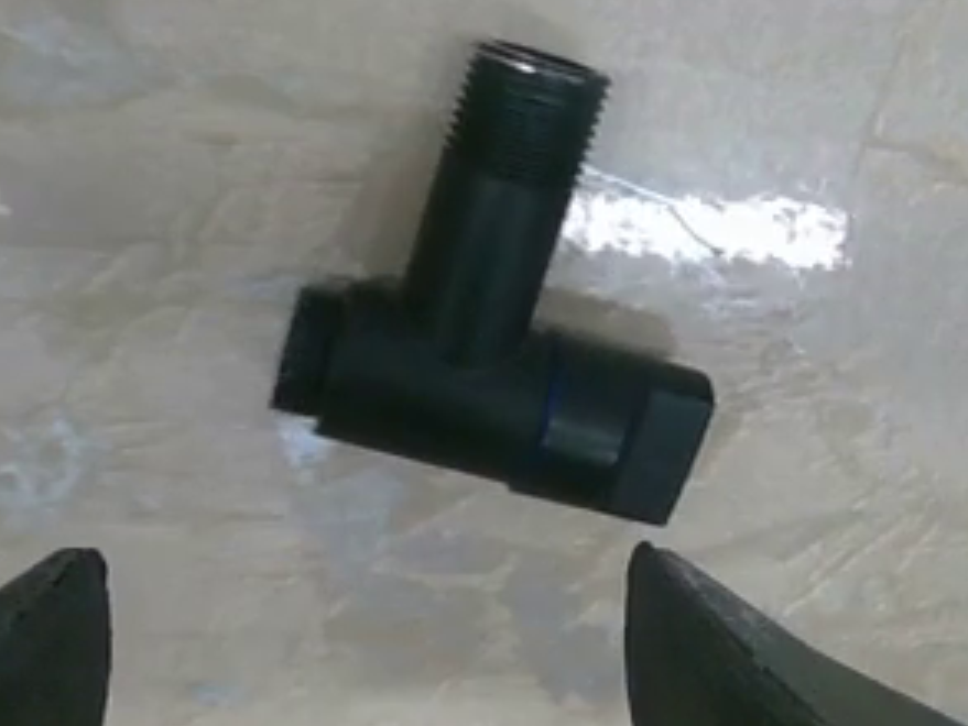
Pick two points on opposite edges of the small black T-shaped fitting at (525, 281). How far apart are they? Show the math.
True span ≈ 6.2 cm
Edges: (470, 474), (587, 68)
Span in pixels = √((587 − 470)² + (474 − 68)²) = 423 px
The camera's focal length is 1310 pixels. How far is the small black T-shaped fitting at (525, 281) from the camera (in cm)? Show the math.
Distance from the camera = focal length × true span / span in pixels = 1310 × 6.2 / 423 = 19.2 cm
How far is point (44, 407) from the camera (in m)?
0.211
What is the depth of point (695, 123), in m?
0.194
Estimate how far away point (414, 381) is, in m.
0.192
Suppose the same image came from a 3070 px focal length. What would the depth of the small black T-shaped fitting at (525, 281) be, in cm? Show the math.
Distance from the camera = focal length × true span / span in pixels = 3070 × 6.2 / 423 = 45.0 cm
